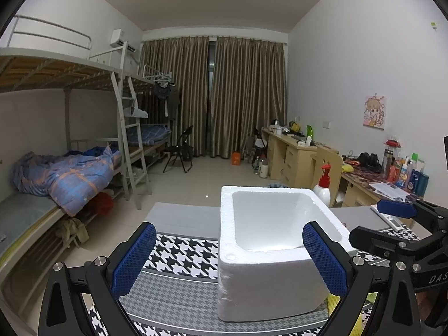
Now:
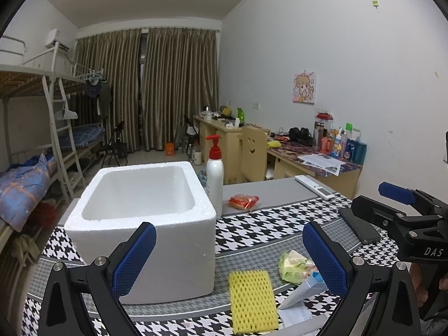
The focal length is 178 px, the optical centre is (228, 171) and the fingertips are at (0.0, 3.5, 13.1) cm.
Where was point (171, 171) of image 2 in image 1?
[296, 197]
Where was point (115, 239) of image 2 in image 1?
[291, 271]
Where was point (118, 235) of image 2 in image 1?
[295, 266]
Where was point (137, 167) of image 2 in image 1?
[264, 190]
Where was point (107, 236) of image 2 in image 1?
[280, 269]
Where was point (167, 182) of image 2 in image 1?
[290, 207]
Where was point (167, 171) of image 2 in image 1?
[292, 197]
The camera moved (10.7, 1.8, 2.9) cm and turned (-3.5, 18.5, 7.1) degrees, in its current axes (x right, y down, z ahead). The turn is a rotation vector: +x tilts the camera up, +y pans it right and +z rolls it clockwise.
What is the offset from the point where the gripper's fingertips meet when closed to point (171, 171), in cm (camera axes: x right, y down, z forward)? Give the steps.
In image 1: (296, 197)
Lens distortion: too large to triangulate
Depth ~ 25.8 cm
Right of the camera ~ -8.6 cm
Down from the camera ~ 0.0 cm
Offset = (right, down, depth) - fingertips = (-8.6, 0.0, 25.8) - (0.0, 3.5, 13.1) = (-8.6, -3.5, 12.7) cm
Would the fingertips close on that exact spot? no
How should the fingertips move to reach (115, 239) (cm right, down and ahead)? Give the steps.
In image 1: (291, 271)
Lens distortion: too large to triangulate
Depth ~ 11.9 cm
Right of the camera ~ -9.5 cm
Down from the camera ~ 5.7 cm
Offset = (right, down, depth) - fingertips = (-9.5, 5.7, 11.9) - (0.0, 3.5, 13.1) = (-9.5, 2.2, -1.2) cm
Would the fingertips close on that exact spot? no
